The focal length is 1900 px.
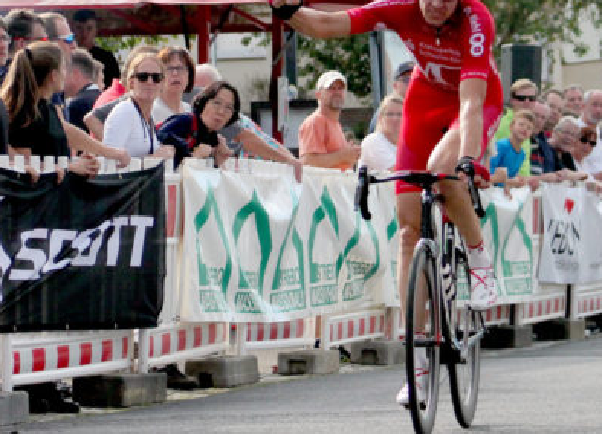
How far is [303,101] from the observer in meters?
22.8

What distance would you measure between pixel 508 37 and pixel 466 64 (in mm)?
37400

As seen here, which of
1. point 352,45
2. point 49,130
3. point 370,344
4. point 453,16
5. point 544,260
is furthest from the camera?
point 352,45

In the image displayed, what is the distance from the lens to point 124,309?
10.8 m

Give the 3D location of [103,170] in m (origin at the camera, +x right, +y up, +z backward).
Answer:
(-1.12, 0.26, -10.70)

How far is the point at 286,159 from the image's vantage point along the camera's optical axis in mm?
12935

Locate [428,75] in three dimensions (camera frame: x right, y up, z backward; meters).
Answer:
(0.60, 0.67, -8.96)

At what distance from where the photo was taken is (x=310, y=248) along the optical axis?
43.4ft

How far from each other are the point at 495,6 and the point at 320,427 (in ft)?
120

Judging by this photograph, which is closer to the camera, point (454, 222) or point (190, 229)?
point (454, 222)

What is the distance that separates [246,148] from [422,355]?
477 cm

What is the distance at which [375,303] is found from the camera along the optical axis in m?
14.4

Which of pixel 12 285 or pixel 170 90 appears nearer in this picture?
pixel 12 285

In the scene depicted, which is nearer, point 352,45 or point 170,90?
point 170,90

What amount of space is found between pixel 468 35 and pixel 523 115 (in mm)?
6815

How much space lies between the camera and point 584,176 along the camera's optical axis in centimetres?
1752

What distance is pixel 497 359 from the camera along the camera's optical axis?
14222 millimetres

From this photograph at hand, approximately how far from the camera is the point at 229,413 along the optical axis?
32.6ft

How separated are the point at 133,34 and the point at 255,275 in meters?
12.1

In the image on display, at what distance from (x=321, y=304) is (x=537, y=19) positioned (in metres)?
33.0

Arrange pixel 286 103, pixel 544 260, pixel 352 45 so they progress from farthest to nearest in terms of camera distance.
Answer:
pixel 352 45 → pixel 286 103 → pixel 544 260

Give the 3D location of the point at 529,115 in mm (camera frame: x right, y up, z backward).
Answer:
(1864, 829, -15446)

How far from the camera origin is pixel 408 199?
29.4ft
